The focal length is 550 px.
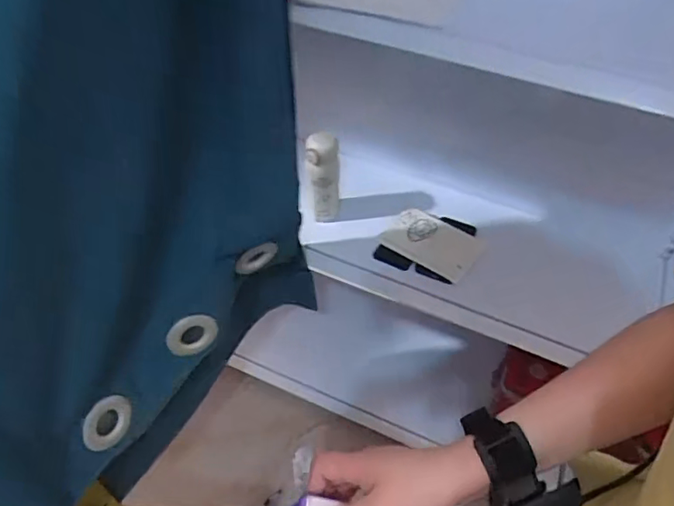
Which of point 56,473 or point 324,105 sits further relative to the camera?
point 324,105

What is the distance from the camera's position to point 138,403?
825mm

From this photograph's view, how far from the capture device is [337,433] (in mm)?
1408

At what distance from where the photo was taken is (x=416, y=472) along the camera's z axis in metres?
0.393

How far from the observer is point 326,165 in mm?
1042

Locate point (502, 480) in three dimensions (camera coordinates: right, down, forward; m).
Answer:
(0.114, 0.157, 0.382)

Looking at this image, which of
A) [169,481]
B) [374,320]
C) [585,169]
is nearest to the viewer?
[585,169]

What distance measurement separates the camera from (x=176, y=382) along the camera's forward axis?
33.92 inches

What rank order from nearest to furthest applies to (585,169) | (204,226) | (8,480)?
(8,480), (204,226), (585,169)

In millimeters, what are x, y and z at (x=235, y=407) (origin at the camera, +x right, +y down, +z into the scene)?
(-260, 396, 1415)

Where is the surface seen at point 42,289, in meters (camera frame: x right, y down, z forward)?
(-0.370, 0.046, 0.694)

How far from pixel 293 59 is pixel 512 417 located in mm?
679

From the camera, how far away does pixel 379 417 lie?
132.2 cm

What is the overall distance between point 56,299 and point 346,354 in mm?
807

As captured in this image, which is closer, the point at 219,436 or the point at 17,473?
the point at 17,473

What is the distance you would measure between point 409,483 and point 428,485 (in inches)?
0.53

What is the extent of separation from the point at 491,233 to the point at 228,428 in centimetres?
80.1

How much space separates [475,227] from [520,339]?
24.2 centimetres

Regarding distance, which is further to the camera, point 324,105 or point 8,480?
point 324,105

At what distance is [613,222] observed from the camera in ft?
3.428

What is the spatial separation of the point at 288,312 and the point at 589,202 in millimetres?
723

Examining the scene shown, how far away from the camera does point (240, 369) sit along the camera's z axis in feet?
4.667

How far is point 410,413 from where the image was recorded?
4.347 ft
